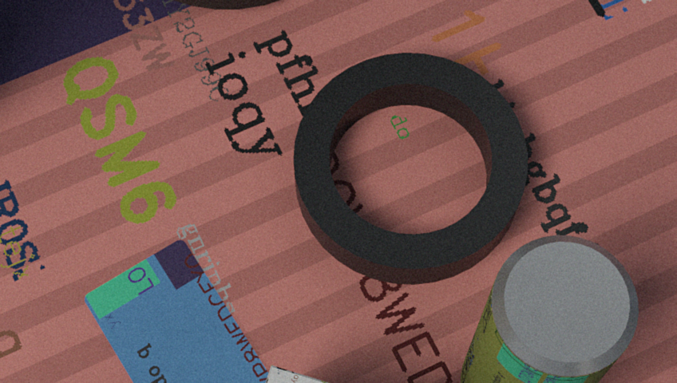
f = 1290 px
Question: Estimate the distance that separates the point at (615, 274) and the can @ (554, 316).
1. 28 mm 2. 61 mm
Answer: 1. 28 mm

Question: The can @ (554, 316) is how far from the camera?
1. 461 mm 2. 219 mm
Answer: 1. 461 mm

Question: Estimate the distance between the camera and the point at (403, 74).
1. 315 mm 2. 618 mm 3. 1210 mm
Answer: 2. 618 mm

Question: Tell me how far into the scene the point at (361, 117) sits, measured from the camera.
1. 634 mm 2. 309 mm
Answer: 1. 634 mm

Question: dist the point at (572, 343) to the point at (361, 117)?
1. 377 mm 2. 211 mm 3. 118 mm 4. 674 mm
Answer: 2. 211 mm

